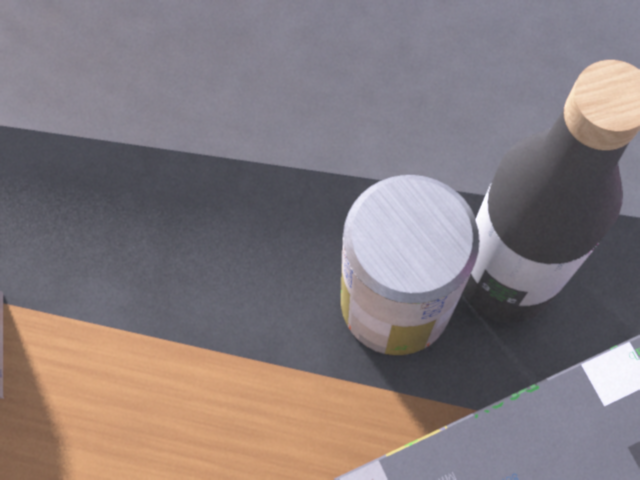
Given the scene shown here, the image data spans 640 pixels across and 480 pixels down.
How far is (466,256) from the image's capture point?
45.4 cm

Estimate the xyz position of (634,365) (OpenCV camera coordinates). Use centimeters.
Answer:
(11.2, 4.5, 33.7)

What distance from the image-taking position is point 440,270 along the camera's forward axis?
0.451 m

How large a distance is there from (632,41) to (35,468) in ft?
1.931

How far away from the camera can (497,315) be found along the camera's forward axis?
55.7 centimetres

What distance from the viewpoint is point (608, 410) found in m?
0.332

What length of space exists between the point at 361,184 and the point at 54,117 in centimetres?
67.1

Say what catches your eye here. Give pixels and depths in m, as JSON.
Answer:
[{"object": "can", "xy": [405, 262], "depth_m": 0.453}]

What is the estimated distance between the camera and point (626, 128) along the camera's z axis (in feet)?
1.164

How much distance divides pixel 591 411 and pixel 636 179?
0.785m

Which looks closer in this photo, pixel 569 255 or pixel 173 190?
pixel 569 255

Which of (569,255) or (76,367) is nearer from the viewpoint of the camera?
(569,255)

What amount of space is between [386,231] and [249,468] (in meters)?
0.173

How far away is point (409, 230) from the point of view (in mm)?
458

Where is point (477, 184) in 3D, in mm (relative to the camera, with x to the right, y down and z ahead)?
(190, -67, 1145)

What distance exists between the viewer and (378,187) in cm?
46.6

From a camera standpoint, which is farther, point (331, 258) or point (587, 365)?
point (331, 258)

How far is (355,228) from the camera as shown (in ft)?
1.505
